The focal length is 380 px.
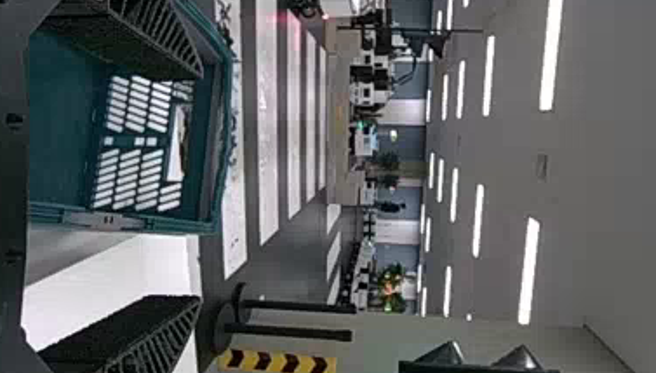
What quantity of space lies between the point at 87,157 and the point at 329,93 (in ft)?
21.392

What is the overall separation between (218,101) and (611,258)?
3.115 metres

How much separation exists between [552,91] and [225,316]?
11.843ft

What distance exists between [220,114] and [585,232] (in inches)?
132.74

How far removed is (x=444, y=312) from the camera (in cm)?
875.8

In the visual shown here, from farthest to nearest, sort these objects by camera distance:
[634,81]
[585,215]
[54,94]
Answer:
1. [585,215]
2. [634,81]
3. [54,94]

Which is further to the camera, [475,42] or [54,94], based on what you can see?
[475,42]

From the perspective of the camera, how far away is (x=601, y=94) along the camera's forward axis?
2.810 meters

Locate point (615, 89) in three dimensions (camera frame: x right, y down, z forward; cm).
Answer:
(208.0, -70.1, 263.1)

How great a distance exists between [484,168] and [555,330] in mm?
3686

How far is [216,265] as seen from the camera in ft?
8.177

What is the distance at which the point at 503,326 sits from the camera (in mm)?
2904

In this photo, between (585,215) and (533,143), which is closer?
(585,215)

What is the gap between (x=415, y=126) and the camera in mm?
13047

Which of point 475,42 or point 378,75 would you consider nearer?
point 475,42

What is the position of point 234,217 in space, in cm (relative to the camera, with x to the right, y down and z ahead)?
(-67.0, 21.9, 273.6)

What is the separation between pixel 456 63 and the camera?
859.0cm

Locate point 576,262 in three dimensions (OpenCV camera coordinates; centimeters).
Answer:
(209.3, 63.8, 306.7)

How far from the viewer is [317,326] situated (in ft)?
9.815

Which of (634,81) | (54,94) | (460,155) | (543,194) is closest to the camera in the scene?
(54,94)

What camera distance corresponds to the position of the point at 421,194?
13318 millimetres

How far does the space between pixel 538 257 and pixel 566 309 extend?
0.716m

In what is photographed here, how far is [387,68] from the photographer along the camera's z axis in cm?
949.5
